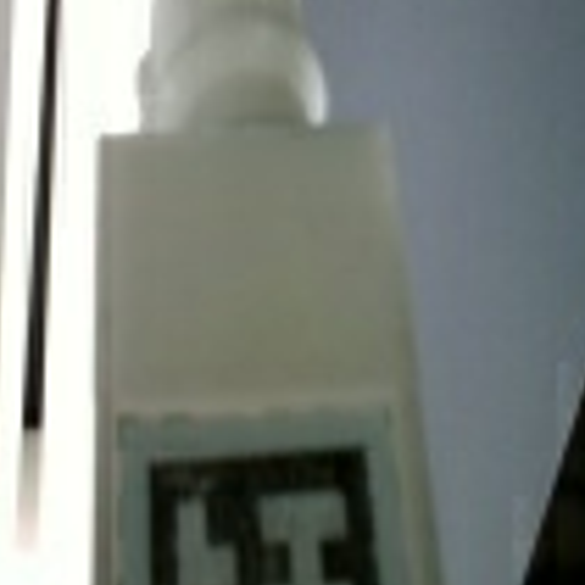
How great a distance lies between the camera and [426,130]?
24.2 centimetres

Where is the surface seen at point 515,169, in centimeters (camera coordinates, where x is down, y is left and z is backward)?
(-1.9, -6.2, -25.3)

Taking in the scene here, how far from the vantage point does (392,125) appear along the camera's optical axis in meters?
0.240

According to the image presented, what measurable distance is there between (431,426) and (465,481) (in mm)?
20

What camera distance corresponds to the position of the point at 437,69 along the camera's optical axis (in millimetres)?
236

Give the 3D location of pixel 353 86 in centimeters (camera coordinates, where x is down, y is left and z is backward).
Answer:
(-3.0, -1.6, -23.3)

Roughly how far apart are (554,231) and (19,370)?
0.154 metres

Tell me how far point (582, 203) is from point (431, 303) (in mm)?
45

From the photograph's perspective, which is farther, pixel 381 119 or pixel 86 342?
pixel 381 119

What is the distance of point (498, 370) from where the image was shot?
27.9 centimetres

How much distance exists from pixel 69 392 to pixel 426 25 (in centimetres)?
10.5

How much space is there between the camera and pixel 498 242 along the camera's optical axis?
261mm

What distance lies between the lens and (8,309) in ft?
0.650

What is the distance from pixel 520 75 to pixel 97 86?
118 millimetres

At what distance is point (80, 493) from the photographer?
0.725 feet

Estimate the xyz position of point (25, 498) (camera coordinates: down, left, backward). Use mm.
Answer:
(30, 69, -222)

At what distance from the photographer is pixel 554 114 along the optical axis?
0.249m

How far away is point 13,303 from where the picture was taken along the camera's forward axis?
0.197 metres
